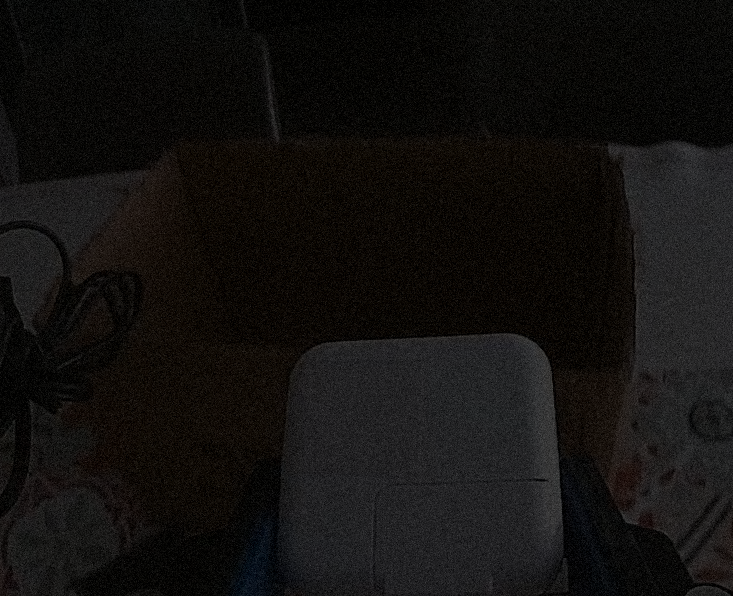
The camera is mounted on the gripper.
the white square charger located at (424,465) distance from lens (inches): 4.0
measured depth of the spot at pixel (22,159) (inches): 31.3
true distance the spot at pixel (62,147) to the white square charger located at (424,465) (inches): 31.7
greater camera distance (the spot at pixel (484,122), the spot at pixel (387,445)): spot at pixel (484,122)
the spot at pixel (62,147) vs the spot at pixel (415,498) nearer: spot at pixel (415,498)
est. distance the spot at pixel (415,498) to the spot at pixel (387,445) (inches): 0.4
